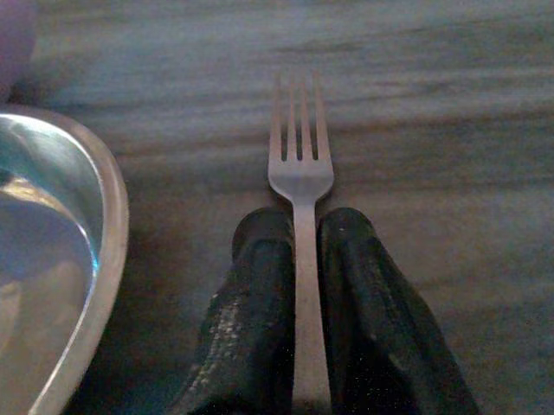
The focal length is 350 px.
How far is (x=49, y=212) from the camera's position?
0.119m

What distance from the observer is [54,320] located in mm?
97

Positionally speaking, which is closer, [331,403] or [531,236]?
[331,403]

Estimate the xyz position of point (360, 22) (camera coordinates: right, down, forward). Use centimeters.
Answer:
(4.8, -10.6, 20.1)

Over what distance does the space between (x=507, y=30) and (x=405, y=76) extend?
7.2 centimetres

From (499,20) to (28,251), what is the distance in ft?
0.802

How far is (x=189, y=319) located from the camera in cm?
9.3

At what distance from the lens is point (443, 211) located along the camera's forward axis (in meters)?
0.113

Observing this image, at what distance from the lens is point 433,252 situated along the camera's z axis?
104 millimetres

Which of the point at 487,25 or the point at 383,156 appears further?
the point at 487,25

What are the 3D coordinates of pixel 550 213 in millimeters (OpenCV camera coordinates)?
(85, 3, 108)

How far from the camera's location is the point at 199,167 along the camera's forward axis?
131 millimetres

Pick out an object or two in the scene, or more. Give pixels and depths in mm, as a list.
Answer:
- fork (299, 164): 131 mm

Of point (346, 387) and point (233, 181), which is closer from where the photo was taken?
point (346, 387)

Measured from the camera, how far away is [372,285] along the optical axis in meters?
0.063

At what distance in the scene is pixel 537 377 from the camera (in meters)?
0.081

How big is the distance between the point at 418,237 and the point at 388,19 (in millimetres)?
151

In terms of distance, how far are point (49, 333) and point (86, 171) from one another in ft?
0.150
